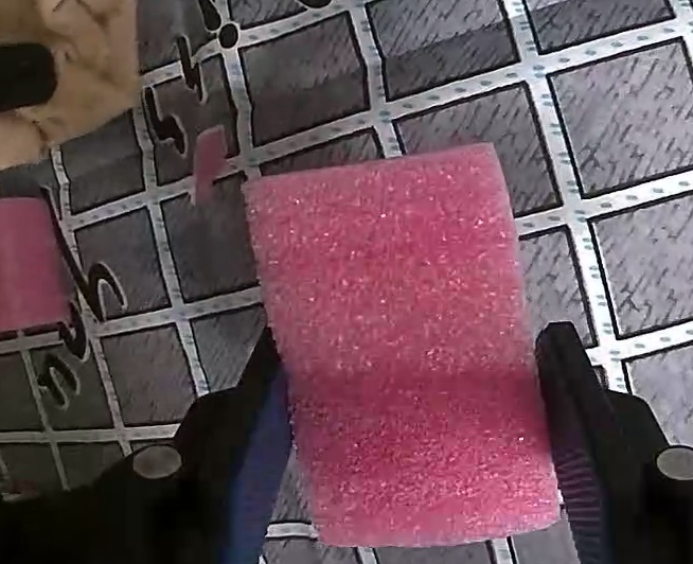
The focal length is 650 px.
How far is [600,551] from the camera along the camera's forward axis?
0.07 metres

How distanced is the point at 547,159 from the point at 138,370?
150mm

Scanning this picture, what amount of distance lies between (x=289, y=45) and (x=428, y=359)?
0.383ft

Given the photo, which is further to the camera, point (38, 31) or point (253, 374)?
point (38, 31)

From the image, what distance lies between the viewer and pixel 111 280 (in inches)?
8.56

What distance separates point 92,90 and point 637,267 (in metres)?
0.17

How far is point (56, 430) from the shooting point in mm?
239

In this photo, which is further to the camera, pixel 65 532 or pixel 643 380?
pixel 643 380

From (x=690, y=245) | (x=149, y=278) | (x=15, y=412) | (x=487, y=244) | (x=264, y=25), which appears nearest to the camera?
(x=487, y=244)

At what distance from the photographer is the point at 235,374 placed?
203mm

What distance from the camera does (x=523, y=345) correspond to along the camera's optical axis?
102mm

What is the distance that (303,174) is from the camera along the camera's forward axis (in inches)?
4.35

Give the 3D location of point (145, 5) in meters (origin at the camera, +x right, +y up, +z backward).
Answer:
(-0.071, 0.091, -0.201)

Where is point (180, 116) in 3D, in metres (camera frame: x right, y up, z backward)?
(-0.054, 0.051, -0.199)

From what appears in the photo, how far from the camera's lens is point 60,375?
234 millimetres

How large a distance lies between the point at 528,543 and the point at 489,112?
12.3 centimetres

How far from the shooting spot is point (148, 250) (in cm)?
21.0
